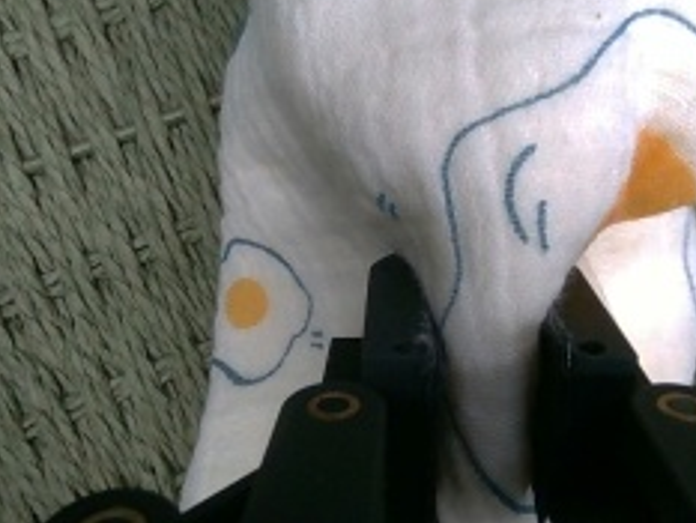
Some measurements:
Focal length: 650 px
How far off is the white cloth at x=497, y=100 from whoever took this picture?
Looks like 0.081 metres.
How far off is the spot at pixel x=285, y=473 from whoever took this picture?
Looks like 0.062 metres.
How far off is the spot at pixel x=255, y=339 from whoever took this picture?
Looks like 0.117 metres.
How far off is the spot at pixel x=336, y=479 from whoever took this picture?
Looks like 0.060 metres.
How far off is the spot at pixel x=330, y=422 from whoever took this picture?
Looks like 0.069 metres.
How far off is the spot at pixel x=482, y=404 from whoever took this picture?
Looks like 0.088 metres.
